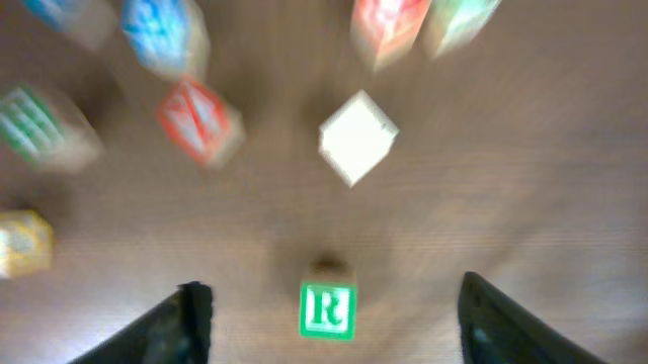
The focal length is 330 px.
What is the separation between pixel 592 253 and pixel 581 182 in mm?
44

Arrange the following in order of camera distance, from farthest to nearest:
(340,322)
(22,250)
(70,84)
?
(70,84), (22,250), (340,322)

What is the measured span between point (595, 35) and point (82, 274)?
0.373 m

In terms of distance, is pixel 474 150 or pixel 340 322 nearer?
pixel 340 322

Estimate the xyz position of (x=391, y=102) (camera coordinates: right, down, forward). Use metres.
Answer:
(0.043, -0.052, 0.213)

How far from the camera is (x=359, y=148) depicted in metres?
0.186

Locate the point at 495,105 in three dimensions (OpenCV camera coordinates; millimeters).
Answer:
(109, -49, 208)

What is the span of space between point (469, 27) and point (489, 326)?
0.176 m

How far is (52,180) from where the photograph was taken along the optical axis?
22.8 cm

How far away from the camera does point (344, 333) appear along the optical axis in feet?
0.595

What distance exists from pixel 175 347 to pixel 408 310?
0.544ft

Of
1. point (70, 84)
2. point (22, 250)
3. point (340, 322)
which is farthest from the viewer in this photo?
point (70, 84)

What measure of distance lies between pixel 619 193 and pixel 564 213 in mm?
35

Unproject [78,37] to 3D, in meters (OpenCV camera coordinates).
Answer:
(-0.171, -0.101, 0.226)

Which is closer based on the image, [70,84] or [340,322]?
[340,322]

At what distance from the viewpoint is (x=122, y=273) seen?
0.223 meters

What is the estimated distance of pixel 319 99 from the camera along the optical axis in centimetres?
21.6

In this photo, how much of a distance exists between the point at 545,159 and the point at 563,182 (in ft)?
0.060

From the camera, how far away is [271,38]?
0.219 m

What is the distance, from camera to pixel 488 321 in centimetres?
7.6

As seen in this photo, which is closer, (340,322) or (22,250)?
(340,322)

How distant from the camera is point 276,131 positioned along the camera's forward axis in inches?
8.57

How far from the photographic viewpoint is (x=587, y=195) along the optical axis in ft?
0.665
